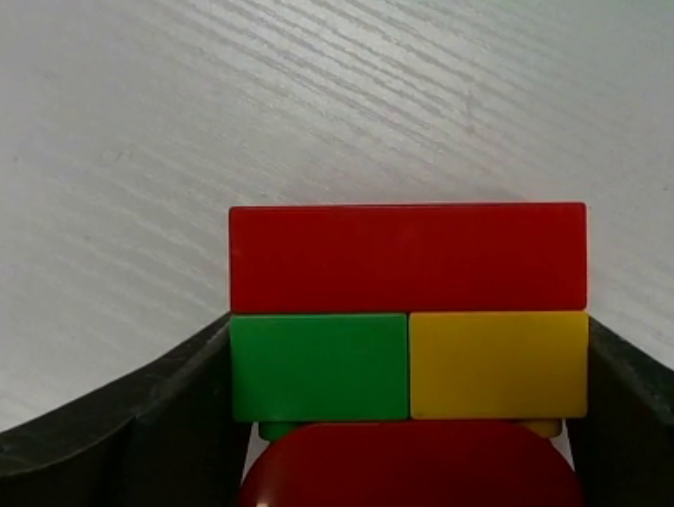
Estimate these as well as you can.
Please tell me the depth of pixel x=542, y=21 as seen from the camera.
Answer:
0.148 m from the camera.
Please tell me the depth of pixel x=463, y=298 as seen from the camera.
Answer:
0.119 m from the camera.
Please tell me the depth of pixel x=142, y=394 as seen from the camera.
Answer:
0.102 m from the camera.
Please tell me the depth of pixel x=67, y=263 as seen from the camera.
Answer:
0.160 m from the camera.
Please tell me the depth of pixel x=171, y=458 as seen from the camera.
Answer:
0.099 m from the camera.
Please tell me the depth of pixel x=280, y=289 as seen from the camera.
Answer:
0.123 m from the camera.
